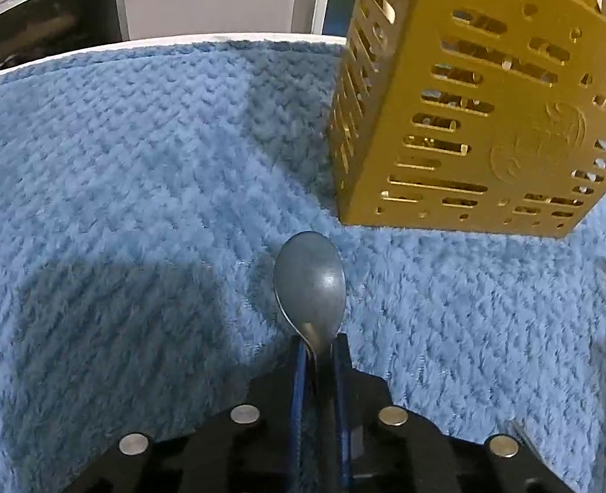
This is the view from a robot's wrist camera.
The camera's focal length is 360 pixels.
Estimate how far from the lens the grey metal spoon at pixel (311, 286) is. 128 mm
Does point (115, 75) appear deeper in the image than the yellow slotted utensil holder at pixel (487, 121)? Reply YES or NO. YES
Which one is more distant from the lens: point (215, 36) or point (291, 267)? point (215, 36)
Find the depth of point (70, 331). 119 mm
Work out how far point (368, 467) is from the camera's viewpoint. 63 mm
